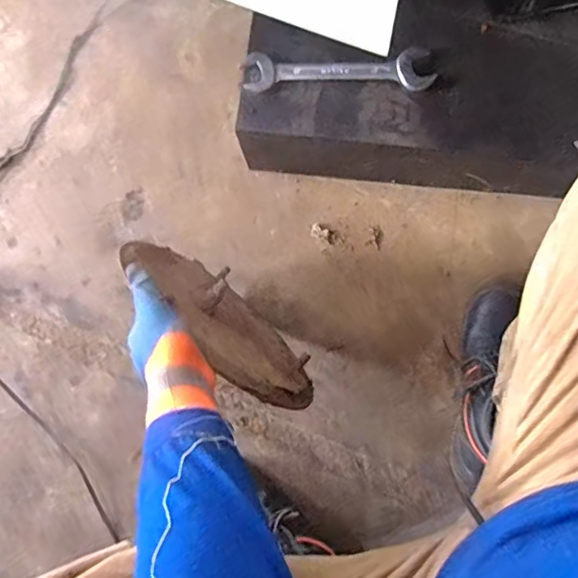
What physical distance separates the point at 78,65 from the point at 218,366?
2.160 feet

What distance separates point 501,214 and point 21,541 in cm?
82.5

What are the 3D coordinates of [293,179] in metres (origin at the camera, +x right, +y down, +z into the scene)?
(0.008, -0.178, 0.844)

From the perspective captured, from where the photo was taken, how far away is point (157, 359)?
478 mm

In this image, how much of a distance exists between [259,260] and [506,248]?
0.375 metres

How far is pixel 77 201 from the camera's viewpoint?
0.856 m

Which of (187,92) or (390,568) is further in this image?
(187,92)

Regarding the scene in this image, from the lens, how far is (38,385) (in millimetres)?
810

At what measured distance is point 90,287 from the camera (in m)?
0.835

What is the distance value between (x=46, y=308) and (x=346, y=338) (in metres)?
0.458

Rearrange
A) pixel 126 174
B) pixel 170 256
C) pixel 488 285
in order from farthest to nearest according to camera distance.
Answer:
pixel 126 174 → pixel 488 285 → pixel 170 256

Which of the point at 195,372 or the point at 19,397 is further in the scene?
the point at 19,397

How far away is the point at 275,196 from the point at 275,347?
26.1 centimetres

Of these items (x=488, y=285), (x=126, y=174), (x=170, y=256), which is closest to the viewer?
(x=170, y=256)

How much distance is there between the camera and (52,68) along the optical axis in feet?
2.950

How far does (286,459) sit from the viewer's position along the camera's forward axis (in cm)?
77.2

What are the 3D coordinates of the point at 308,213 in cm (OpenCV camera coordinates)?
(3.1, -12.0, 83.4)

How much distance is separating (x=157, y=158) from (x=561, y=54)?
0.607 m

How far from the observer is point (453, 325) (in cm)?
78.5

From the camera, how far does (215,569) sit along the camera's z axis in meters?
0.348

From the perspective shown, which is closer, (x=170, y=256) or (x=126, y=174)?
(x=170, y=256)

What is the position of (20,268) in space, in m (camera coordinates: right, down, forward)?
(-0.415, -0.035, 0.841)

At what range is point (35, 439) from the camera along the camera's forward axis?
0.795m
